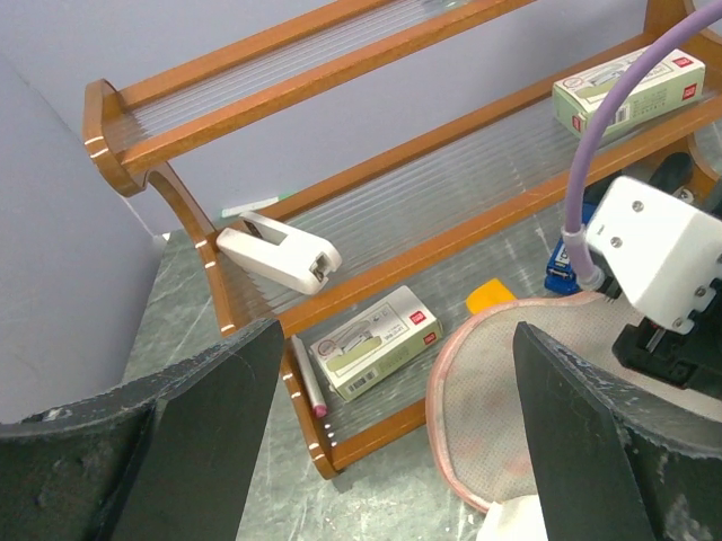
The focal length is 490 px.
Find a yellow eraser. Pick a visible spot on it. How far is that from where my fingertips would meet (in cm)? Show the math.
Where the fingertips would meet: pixel (397, 330), depth: about 14.9 cm
Yellow eraser: pixel (493, 293), depth: about 47.6 cm
Forward = object depth - fingertip depth = 47.6 - 14.9 = 32.7 cm
Right of the fingertips: about 8.1 cm
Down from the fingertips: about 0.2 cm
Total distance = sqrt(forward^2 + right^2 + down^2) = sqrt(32.7^2 + 8.1^2 + 0.2^2) = 33.7 cm
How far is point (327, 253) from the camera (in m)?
0.355
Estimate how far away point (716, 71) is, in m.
0.438
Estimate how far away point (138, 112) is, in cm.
31.6
